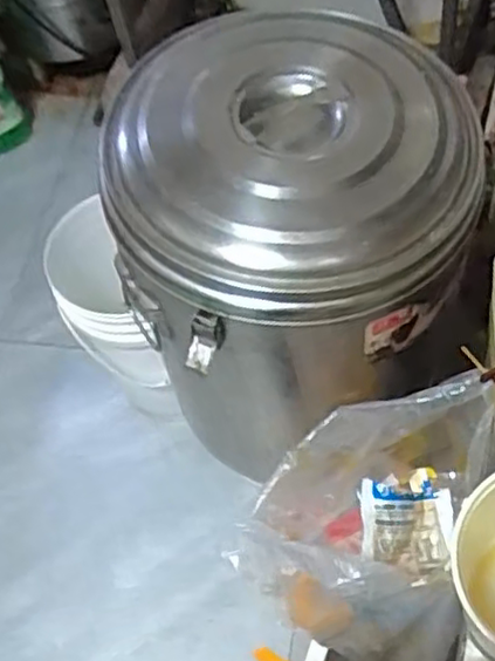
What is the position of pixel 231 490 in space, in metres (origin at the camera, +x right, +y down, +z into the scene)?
(-0.034, 0.323, 1.520)

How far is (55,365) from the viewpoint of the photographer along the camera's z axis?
1.869 metres

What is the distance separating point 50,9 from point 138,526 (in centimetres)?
138.9

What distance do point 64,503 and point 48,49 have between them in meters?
1.279

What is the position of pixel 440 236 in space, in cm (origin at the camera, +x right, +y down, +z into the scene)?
(20.5, -9.5, 82.4)

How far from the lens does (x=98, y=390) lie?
1.782 metres

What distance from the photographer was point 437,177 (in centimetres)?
84.6

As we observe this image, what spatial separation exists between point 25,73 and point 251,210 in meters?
1.776

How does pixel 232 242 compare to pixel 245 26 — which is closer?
pixel 232 242

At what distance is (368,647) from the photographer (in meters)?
0.878

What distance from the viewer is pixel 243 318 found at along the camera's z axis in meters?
0.840

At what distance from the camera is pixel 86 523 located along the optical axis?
1563 mm

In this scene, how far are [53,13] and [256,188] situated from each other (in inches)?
63.45

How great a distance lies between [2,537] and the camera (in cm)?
160.0

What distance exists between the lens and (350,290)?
802 millimetres

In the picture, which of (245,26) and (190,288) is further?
(245,26)

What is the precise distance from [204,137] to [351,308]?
0.805 feet

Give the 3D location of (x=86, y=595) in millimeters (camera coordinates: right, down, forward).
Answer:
(-323, 525, 1481)

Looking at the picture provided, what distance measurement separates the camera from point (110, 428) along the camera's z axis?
1686mm

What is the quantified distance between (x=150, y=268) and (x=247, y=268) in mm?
118

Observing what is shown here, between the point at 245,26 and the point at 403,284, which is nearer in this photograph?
the point at 403,284
